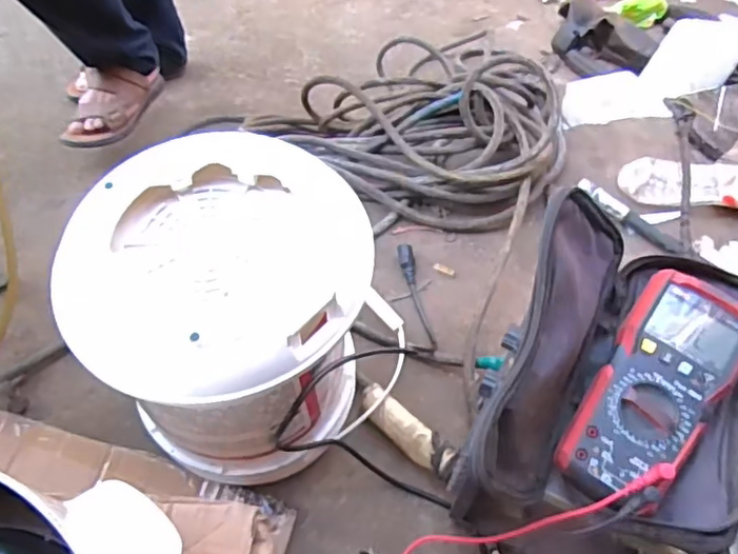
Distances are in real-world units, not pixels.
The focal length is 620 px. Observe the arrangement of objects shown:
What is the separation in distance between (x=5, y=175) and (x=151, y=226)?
2.297 ft

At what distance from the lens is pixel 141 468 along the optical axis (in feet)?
2.170

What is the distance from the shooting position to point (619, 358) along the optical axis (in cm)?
49.5

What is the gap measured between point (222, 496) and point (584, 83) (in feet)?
3.457

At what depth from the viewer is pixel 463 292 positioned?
34.11 inches

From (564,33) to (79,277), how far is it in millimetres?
1228

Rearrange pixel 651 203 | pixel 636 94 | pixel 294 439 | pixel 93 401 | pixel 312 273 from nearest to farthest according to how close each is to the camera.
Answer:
pixel 312 273 → pixel 294 439 → pixel 93 401 → pixel 651 203 → pixel 636 94

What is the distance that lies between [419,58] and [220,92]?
1.447 ft

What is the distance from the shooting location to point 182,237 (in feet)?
1.751

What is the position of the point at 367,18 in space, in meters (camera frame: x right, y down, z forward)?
(-0.003, -0.636, 1.538)

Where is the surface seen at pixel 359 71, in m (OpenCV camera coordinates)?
(-0.021, -0.446, 1.354)

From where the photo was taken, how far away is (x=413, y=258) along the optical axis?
0.883 metres

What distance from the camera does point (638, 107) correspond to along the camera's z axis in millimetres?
1203

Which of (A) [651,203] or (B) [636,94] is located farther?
(B) [636,94]

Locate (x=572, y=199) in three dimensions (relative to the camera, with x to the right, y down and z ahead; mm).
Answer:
(155, -59, 484)

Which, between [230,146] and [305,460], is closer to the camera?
[230,146]

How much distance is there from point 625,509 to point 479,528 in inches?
9.32

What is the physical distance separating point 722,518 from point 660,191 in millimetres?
624

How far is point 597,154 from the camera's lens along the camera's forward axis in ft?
3.352

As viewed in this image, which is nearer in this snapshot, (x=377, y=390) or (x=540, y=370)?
(x=540, y=370)

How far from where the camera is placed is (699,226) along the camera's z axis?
97.2cm

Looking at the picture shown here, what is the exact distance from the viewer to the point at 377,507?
69.8cm

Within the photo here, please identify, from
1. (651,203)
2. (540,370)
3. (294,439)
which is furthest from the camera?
(651,203)
